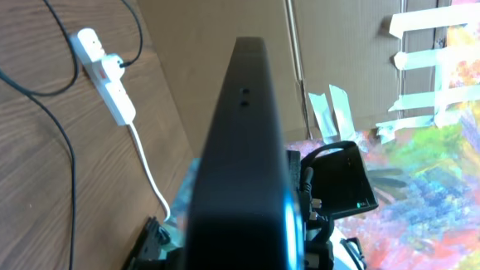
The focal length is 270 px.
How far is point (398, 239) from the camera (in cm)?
117.8
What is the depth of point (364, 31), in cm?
78.9
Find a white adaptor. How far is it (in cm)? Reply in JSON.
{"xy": [100, 64], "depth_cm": 52.4}
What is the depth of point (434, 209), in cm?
108.4
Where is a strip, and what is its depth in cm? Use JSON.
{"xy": [478, 12], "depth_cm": 74.1}
